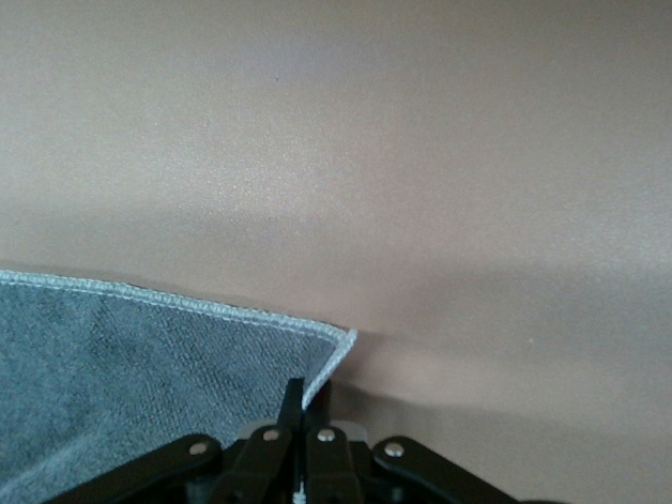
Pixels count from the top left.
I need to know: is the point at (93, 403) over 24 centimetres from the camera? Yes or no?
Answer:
No
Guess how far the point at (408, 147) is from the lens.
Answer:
Estimated at 15.5 centimetres.
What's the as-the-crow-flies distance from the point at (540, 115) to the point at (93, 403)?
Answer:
Estimated: 21.3 centimetres.
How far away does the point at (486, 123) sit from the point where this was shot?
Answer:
Estimated at 15.0 centimetres.
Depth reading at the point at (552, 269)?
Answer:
Roughly 14.9 centimetres from the viewpoint.
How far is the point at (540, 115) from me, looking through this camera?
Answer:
Roughly 14.7 centimetres.
